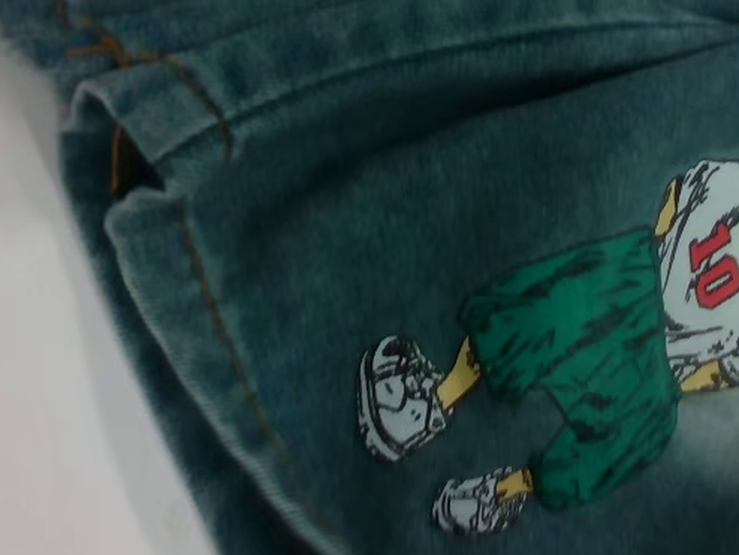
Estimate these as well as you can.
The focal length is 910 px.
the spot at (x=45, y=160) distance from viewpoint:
7in.
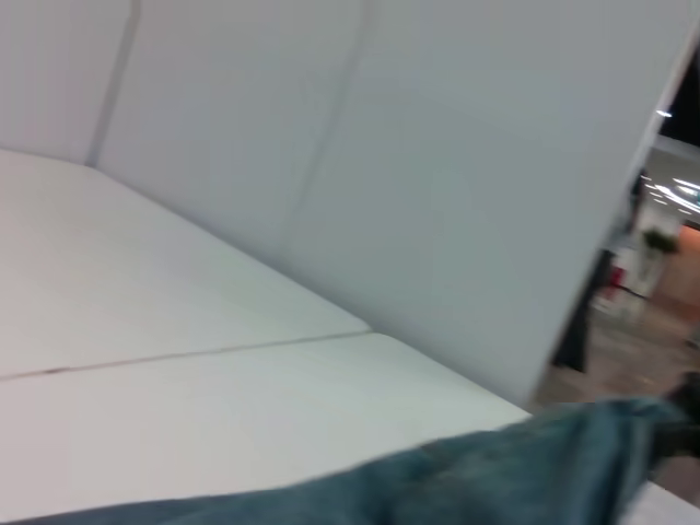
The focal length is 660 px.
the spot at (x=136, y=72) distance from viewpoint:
42in.
